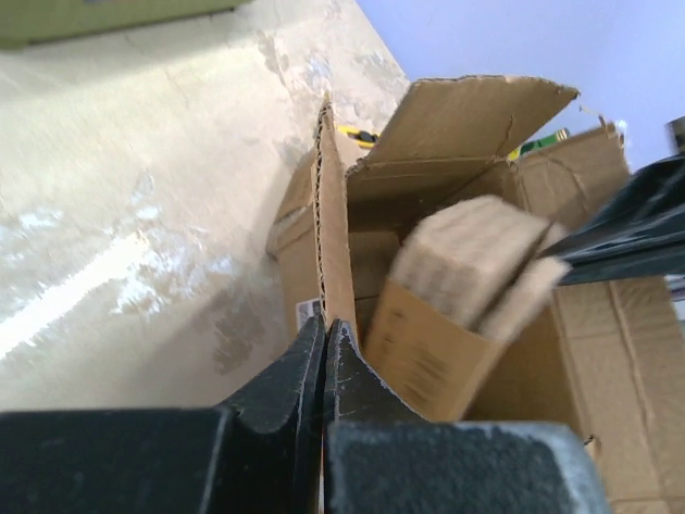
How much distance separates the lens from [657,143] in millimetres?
674

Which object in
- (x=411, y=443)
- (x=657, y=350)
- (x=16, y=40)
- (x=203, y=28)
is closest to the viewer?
(x=411, y=443)

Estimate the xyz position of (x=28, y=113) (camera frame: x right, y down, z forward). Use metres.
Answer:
(-0.221, -0.101, 0.301)

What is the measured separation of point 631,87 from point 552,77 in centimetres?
11.6

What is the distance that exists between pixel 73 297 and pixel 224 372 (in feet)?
0.390

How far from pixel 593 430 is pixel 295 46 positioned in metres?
0.522

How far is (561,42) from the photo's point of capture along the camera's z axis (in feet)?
2.142

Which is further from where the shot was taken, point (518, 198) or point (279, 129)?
point (279, 129)

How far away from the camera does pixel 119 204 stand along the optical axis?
0.322 metres

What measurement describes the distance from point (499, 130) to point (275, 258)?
240 mm

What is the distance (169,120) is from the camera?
0.378m

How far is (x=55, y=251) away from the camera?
0.928 ft

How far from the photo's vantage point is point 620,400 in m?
0.223

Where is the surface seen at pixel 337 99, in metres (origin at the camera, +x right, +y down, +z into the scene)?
(-0.006, -0.210, 0.566)

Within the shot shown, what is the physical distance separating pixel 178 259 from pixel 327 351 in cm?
26.1

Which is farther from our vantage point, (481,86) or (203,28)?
(203,28)

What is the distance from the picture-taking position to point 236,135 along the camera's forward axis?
424mm

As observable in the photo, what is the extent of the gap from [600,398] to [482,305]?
0.106m

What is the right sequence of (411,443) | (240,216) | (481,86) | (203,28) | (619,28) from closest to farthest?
(411,443), (481,86), (240,216), (203,28), (619,28)

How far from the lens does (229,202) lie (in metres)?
0.391

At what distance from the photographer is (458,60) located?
730 millimetres

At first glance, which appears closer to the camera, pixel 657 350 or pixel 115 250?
pixel 657 350

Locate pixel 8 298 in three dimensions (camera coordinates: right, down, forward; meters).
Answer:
(-0.202, 0.025, 0.257)
